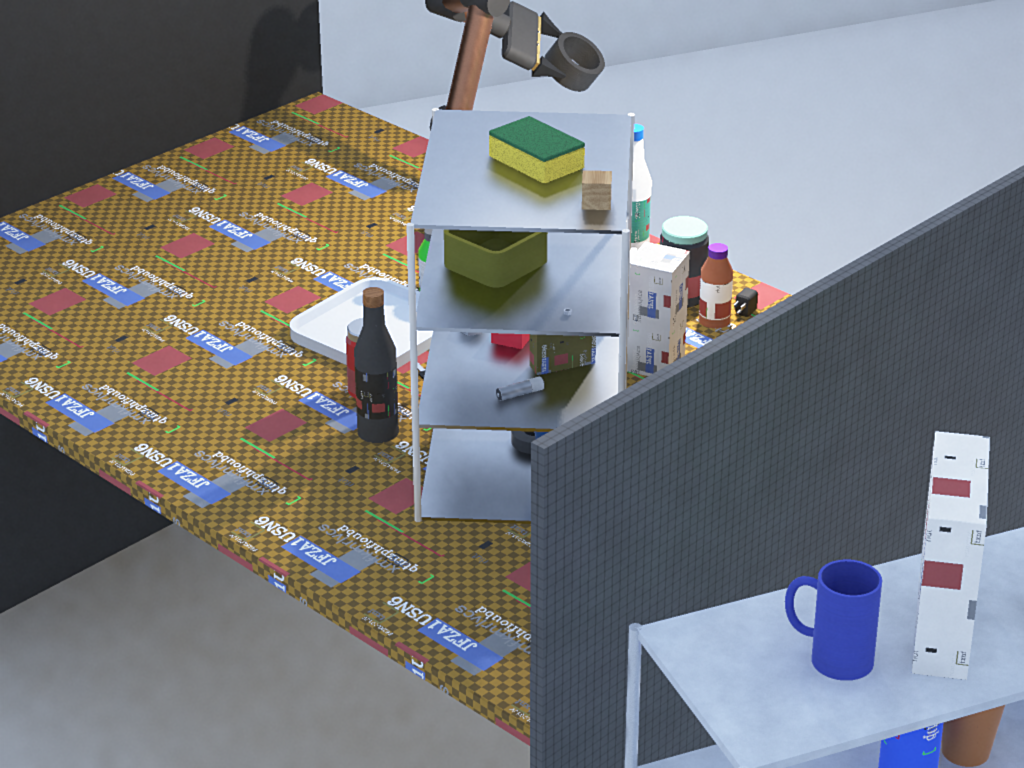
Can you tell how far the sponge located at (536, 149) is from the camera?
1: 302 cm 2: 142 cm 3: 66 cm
1
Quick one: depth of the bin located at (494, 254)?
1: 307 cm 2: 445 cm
1
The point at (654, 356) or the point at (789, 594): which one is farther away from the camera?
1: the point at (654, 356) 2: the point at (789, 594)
1
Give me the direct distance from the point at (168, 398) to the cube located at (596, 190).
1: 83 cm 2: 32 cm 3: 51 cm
1
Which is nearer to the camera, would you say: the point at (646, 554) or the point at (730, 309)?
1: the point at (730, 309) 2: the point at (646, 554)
2
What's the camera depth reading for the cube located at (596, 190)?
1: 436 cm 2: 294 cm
2
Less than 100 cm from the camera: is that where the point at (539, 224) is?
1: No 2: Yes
1
